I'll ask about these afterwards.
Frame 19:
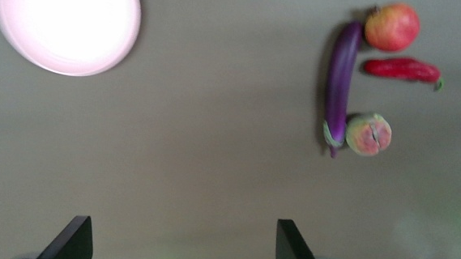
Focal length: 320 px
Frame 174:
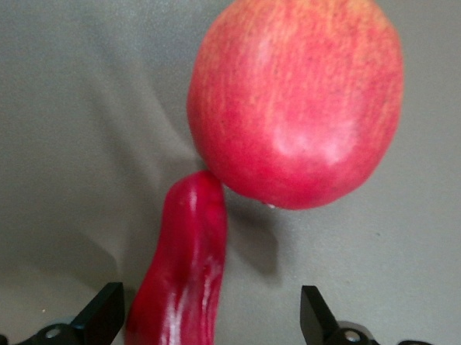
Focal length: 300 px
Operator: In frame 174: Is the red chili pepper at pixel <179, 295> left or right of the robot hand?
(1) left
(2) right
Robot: 1
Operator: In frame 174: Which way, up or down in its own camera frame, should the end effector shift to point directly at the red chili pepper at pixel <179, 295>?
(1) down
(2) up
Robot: 2
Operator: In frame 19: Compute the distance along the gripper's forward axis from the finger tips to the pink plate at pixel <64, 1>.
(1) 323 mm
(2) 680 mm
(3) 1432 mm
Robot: 1
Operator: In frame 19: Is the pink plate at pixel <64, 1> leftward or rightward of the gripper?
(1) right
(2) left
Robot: 2
